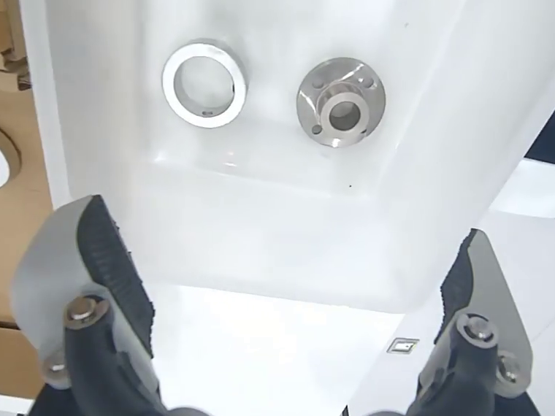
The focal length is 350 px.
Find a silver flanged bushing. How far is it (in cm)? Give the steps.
Pixel: (340, 100)
Edge pixels: (296, 102), (385, 102)
Apparent size = 385 − 296 = 89 px
Physical size ≈ 5.5 cm
Distance = focal length × physical size / apparent size = 350 × 5.5 / 89 = 21.6 cm
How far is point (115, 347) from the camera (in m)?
0.074
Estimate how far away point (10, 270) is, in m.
0.314
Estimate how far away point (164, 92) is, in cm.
20.6
